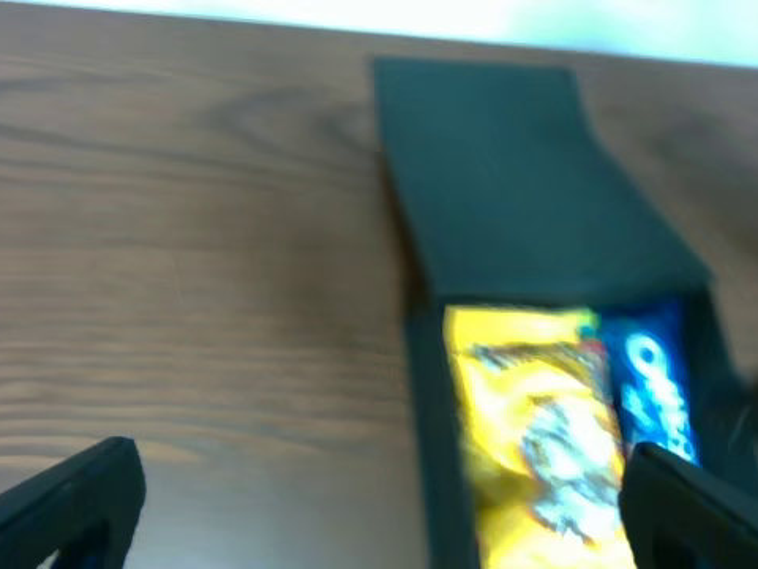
<question>Operator question: is the blue packet at column 638, row 331 on the right of the gripper? Return a boolean.</question>
<answer>true</answer>
<question>Relative to my gripper, is the yellow packet at column 540, row 443 on the left or the right?</question>
<answer>right</answer>
<question>Determine the axial distance between the fingertips and the yellow packet at column 540, row 443.</question>
<answer>roughly 14.6 cm</answer>
